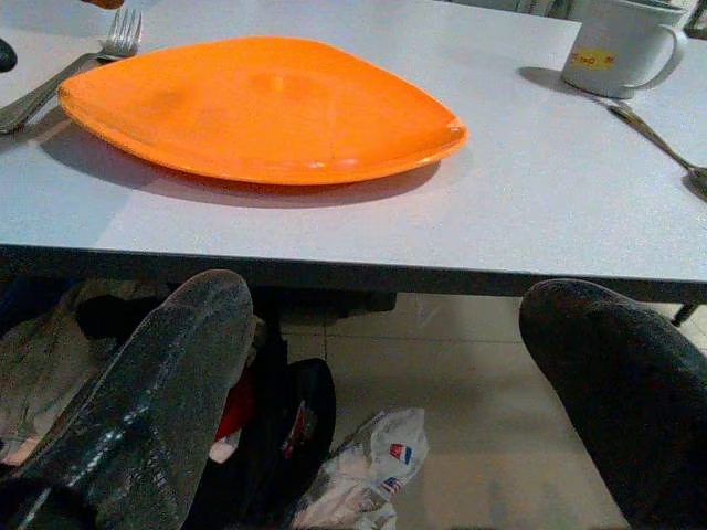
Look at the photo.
Depth of the point at [55, 42] minus depth of the point at [702, 380]? Reply in plain English.
The distance from the camera to the point at [55, 42] exceeds that to the point at [702, 380] by 0.282 m.

Depth of the point at [603, 205] from the viewer? Reply in plain English.
The distance from the camera to the point at [603, 205] is 0.260 m.

Which is farther from the spot the photo was taken from, the point at [194, 210] or the point at [19, 103]? Reply in plain English.
Given the point at [194, 210] and the point at [19, 103], the farther one from the lens is the point at [19, 103].

